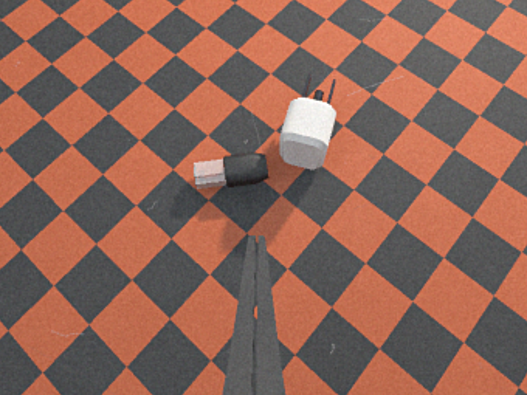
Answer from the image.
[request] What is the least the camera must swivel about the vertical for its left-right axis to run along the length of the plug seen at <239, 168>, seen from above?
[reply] 8 degrees
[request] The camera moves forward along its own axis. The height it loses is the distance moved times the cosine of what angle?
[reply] 19 degrees
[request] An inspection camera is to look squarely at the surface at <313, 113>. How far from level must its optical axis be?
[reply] 89 degrees
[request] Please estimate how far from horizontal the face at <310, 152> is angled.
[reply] 89 degrees
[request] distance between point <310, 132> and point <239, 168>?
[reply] 39 millimetres
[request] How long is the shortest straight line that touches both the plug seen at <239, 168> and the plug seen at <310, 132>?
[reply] 7 millimetres
